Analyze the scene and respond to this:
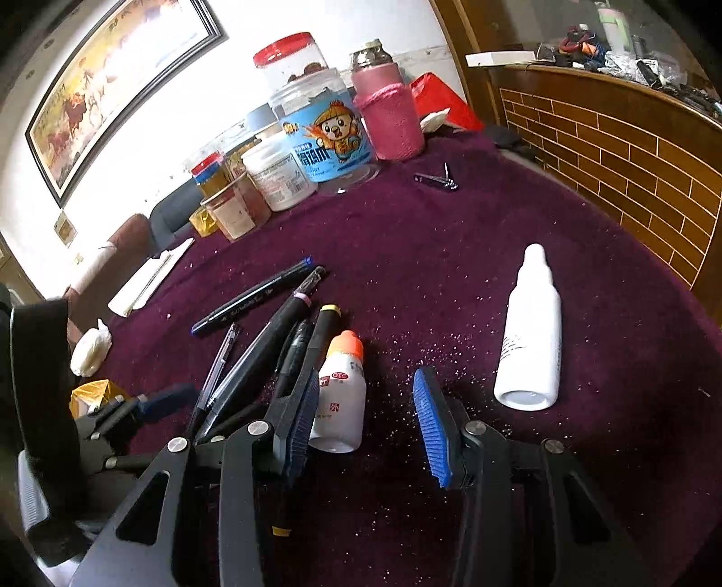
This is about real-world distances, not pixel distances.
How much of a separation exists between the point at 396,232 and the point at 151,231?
1.830 m

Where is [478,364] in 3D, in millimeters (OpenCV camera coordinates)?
(60, 30, 133)

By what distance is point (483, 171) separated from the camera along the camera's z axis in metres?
0.208

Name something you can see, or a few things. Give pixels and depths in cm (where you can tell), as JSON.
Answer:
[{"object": "nail clipper", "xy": [436, 179], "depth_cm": 26.1}, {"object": "taller white bottle", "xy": [533, 334], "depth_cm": 10.5}, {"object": "orange cap", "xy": [347, 345], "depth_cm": 14.9}, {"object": "brick-patterned wooden wall", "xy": [609, 149]}, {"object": "pink-sleeved bottle", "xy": [391, 118], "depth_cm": 29.8}]

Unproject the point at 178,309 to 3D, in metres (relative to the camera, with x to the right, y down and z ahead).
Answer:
(-0.250, 0.006, 0.318)

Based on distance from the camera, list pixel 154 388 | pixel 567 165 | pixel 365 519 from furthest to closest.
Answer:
pixel 567 165 > pixel 154 388 > pixel 365 519

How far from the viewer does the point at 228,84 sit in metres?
1.058

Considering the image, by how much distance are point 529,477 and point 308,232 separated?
11.75 inches

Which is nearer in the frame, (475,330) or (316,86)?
(475,330)

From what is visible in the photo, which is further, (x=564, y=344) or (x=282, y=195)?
(x=282, y=195)

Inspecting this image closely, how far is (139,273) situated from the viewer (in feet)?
1.841

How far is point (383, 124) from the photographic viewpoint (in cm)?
30.6

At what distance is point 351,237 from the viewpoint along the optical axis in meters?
0.258

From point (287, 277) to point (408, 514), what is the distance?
0.201 m

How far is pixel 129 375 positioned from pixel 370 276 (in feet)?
1.142

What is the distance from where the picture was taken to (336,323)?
7.10 inches

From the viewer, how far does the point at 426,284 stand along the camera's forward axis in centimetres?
18.4

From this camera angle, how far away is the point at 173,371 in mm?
233
